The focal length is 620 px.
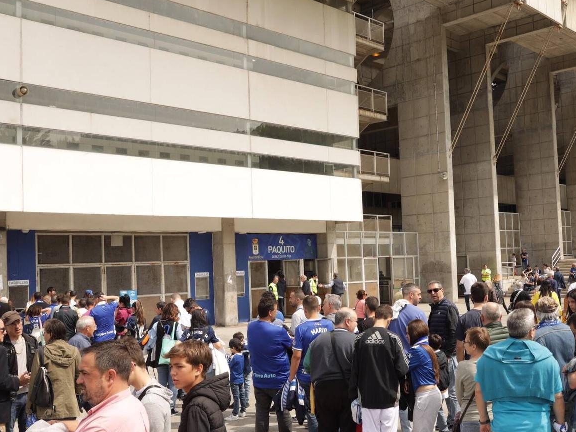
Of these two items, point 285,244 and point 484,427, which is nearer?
point 484,427

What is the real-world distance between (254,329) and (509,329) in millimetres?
3580

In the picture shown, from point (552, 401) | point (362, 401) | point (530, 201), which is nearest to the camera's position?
point (552, 401)

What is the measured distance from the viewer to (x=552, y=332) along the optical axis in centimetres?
583

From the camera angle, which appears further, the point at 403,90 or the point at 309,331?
the point at 403,90

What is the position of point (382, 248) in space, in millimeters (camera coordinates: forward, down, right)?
(28126, 1497, 4349)

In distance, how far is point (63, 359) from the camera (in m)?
6.96

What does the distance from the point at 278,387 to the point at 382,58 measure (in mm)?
25716

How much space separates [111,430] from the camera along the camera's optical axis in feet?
10.3

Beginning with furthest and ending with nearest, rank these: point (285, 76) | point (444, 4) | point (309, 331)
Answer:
point (444, 4)
point (285, 76)
point (309, 331)

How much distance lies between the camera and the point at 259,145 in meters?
21.9

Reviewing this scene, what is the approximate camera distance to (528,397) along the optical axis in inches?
181

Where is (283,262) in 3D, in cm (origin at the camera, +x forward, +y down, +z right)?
(2503, 185, -14)

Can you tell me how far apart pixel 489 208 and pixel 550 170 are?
675 centimetres

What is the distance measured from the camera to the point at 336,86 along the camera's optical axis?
24277 millimetres

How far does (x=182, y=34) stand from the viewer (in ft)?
66.1

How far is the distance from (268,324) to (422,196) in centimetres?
2261

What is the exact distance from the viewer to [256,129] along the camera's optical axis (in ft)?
71.9

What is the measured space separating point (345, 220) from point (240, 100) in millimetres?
6504

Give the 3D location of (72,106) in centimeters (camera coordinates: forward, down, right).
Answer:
(1801, -299, -581)

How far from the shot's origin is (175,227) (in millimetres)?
21769

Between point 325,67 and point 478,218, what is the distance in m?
12.9

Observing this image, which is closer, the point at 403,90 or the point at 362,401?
the point at 362,401
